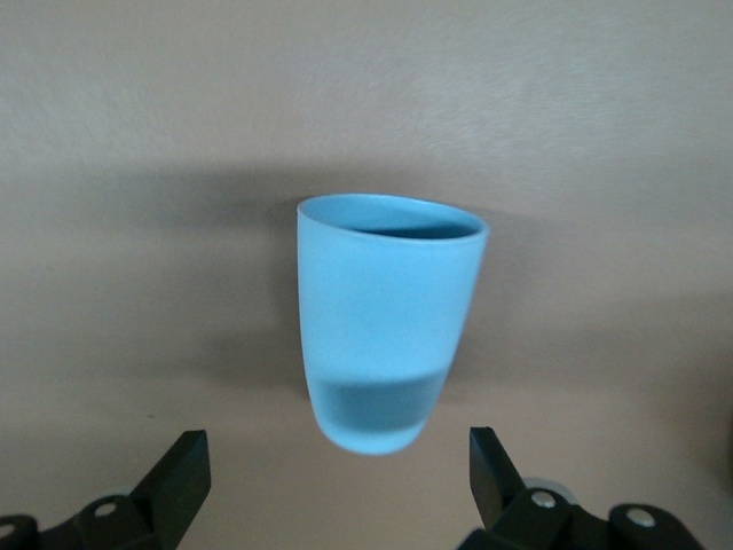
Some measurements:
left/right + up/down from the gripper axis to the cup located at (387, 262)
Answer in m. right: 0.018 meters / up: 0.064 meters
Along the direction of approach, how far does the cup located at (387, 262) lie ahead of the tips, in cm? around 1.3 centimeters
